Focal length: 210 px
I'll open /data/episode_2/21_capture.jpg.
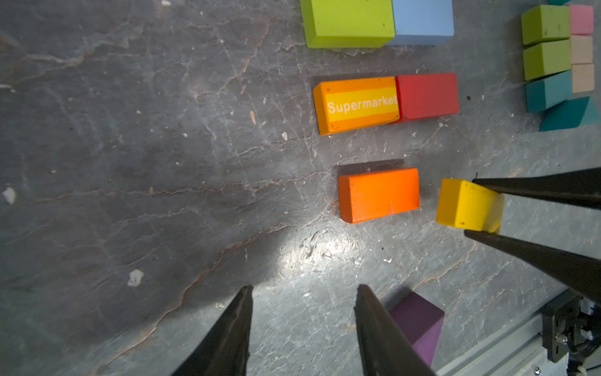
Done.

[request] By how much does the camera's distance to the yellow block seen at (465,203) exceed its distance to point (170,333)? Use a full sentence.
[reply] Along the optical axis, the yellow block seen at (465,203) lies beyond point (170,333) by 1 in.
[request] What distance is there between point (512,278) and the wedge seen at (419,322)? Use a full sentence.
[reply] Going straight from point (512,278) to the wedge seen at (419,322) covers 7 in.
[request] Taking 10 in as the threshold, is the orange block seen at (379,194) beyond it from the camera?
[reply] No.
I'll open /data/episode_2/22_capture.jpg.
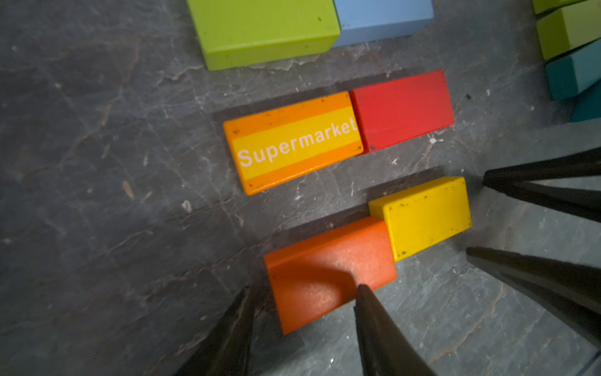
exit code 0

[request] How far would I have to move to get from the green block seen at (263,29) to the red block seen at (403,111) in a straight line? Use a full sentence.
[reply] Between the green block seen at (263,29) and the red block seen at (403,111), the distance is 3 in.
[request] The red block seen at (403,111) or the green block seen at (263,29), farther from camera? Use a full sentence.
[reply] Between the green block seen at (263,29) and the red block seen at (403,111), the one that lies farther from the camera is the red block.
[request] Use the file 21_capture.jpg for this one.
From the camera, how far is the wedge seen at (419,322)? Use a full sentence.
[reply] The wedge seen at (419,322) appears at a camera distance of 6 in.
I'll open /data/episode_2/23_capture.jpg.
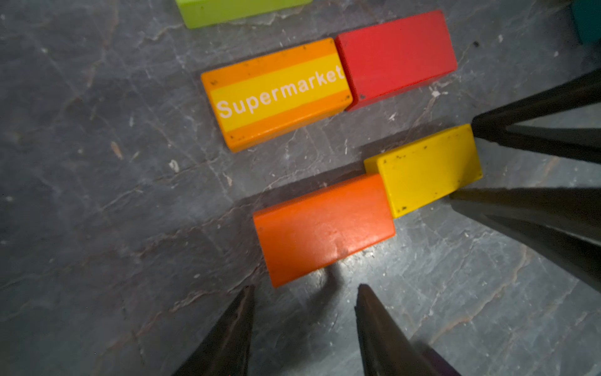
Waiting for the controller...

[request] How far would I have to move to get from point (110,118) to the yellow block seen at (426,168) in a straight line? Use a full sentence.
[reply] The real-world distance between point (110,118) and the yellow block seen at (426,168) is approximately 6 in.
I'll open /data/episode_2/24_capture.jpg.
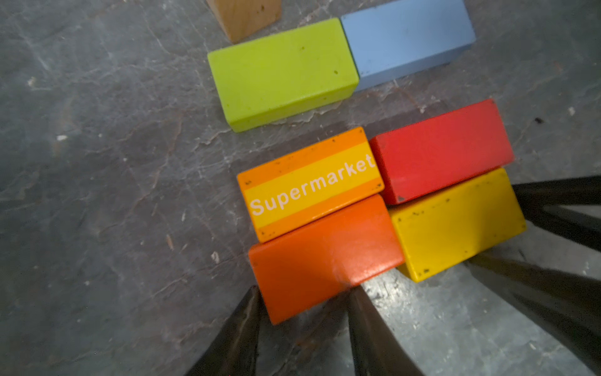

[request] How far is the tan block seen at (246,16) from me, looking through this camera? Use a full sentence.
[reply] Measured from the camera, the tan block seen at (246,16) is 4 in away.
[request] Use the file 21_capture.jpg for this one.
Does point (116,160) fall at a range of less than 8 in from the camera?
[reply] Yes.
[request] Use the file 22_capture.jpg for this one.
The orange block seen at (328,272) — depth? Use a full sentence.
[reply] From the lens, the orange block seen at (328,272) is about 4 in away.
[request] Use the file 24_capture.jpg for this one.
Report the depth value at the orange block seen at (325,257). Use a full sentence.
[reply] The orange block seen at (325,257) has a depth from the camera of 3 in.
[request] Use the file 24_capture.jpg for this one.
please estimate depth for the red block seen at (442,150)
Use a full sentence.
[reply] The distance between the camera and the red block seen at (442,150) comes out to 4 in.
